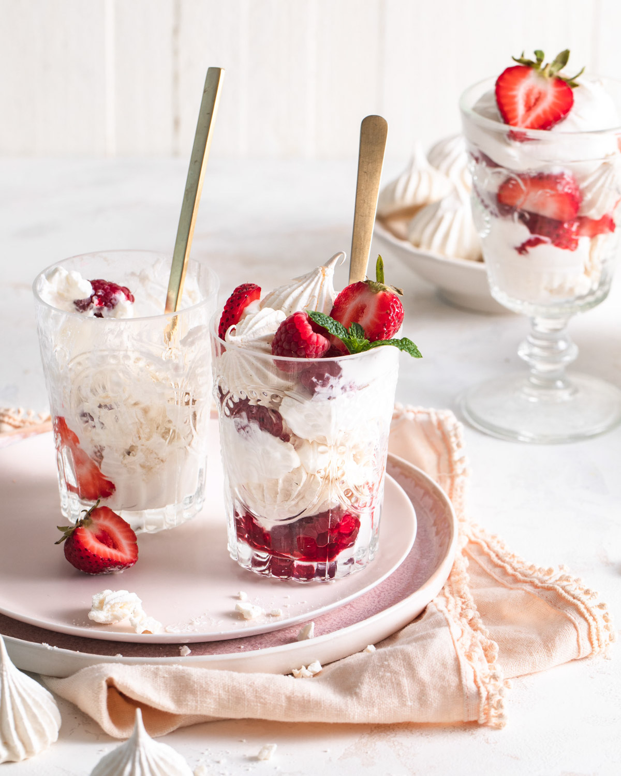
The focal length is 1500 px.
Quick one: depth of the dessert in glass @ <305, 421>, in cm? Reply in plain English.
The dessert in glass @ <305, 421> has a depth from the camera of 62.3 centimetres.
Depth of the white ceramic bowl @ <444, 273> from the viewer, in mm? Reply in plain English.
From where the picture was taken, the white ceramic bowl @ <444, 273> is about 962 millimetres away.
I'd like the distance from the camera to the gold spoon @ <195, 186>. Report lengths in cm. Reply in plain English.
The gold spoon @ <195, 186> sits 66.9 centimetres from the camera.
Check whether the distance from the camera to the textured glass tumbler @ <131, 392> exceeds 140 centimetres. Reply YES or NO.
NO.
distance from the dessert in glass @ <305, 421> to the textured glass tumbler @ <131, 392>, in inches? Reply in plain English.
The 3D distance between the dessert in glass @ <305, 421> and the textured glass tumbler @ <131, 392> comes to 3.7 inches.
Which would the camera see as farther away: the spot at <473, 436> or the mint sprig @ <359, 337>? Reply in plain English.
When the spot at <473, 436> and the mint sprig @ <359, 337> are compared by camera distance, the farther is the spot at <473, 436>.
